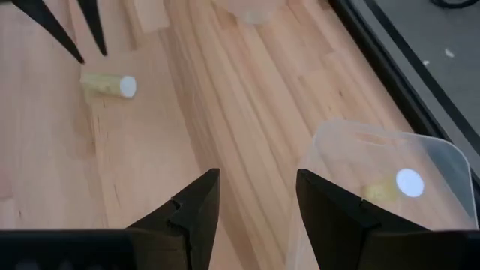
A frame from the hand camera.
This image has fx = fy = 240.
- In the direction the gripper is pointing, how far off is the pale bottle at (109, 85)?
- About 229 millimeters.
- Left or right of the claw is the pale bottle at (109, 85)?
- Left.
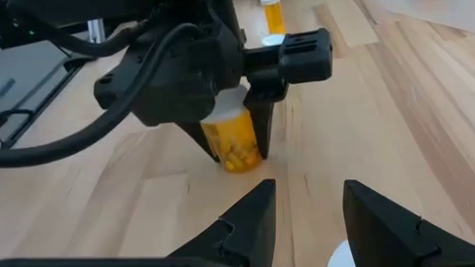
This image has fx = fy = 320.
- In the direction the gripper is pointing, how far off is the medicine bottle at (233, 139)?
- About 135 millimeters.
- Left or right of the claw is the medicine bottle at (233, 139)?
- Left.
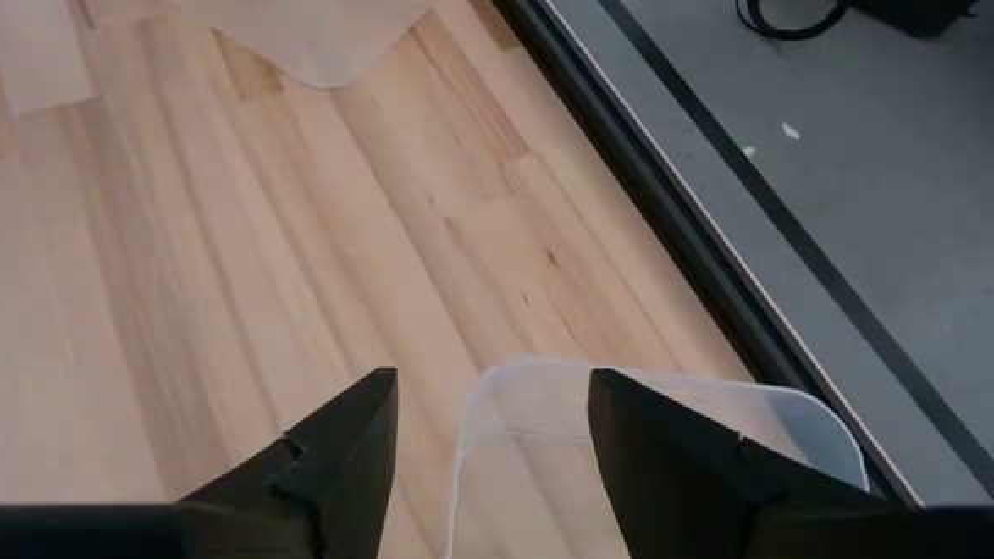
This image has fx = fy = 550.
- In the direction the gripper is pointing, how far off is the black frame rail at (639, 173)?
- About 214 millimeters.
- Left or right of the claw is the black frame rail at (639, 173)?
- Right.
